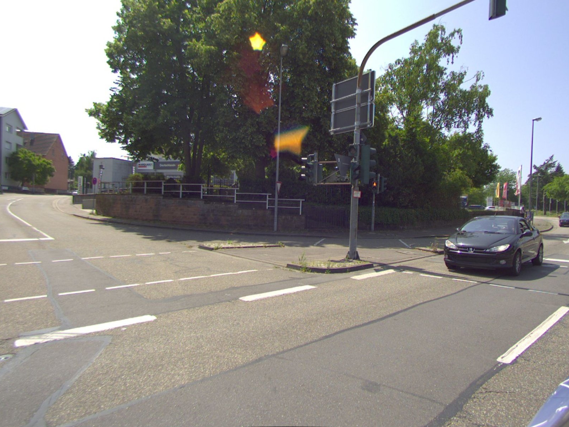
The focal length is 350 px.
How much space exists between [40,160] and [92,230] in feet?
209

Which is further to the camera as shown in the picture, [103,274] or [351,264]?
[351,264]

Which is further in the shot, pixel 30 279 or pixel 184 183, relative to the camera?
pixel 184 183

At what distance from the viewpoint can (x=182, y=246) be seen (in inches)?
523

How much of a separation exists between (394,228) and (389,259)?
12.7 m

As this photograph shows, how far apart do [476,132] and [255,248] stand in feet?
73.5

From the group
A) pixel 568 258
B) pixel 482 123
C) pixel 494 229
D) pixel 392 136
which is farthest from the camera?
pixel 482 123

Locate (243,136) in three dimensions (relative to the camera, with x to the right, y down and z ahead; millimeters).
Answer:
(-2539, -4592, 21824)

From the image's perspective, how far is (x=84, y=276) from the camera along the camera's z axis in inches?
295

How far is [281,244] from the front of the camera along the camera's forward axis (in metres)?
13.4

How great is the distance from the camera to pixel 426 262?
9.90 metres

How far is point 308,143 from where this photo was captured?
22492 mm

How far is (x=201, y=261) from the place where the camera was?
9907 millimetres

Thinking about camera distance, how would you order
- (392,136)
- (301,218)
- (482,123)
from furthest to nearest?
(482,123), (392,136), (301,218)

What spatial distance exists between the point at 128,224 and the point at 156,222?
5.38 feet

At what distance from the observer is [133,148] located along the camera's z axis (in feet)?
80.6

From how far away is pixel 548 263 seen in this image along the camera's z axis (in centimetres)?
985

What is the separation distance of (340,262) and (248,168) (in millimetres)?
35778

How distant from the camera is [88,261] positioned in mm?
9262

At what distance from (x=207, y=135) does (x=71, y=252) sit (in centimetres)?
1626

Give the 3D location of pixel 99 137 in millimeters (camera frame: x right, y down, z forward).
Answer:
(-14329, -5689, 27405)

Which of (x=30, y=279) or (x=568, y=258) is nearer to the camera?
(x=30, y=279)

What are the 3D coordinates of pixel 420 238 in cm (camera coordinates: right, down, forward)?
(715, 124, 1851)
